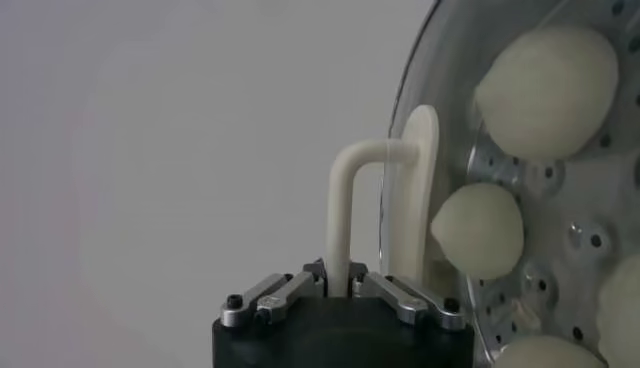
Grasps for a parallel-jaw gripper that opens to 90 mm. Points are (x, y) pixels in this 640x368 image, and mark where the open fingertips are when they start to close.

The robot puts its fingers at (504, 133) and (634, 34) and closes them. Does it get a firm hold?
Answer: Yes

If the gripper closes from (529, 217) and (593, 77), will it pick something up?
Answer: No

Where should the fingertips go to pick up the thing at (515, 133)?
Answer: [[534, 171], [574, 13]]

